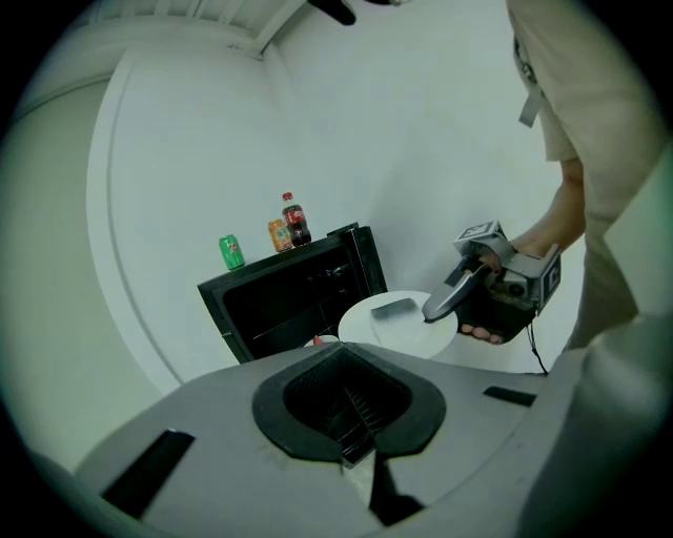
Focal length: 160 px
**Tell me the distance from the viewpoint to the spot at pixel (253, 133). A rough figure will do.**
0.64 metres

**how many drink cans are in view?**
There are two drink cans.

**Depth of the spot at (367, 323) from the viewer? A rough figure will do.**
0.21 metres

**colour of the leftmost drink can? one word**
Green

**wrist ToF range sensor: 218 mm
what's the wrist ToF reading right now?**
218 mm

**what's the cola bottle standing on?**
It's standing on top of a black box-like unit.

